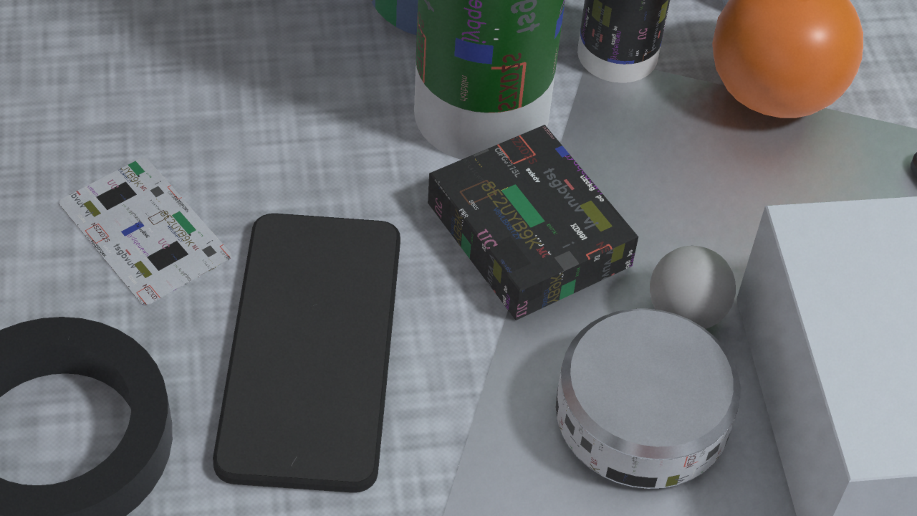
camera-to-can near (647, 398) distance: 74.9 centimetres.
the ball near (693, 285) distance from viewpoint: 78.6 centimetres.
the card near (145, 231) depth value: 84.0 centimetres.
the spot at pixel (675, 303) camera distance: 79.0 centimetres.
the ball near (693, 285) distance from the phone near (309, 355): 19.1 centimetres.
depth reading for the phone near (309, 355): 78.8 centimetres.
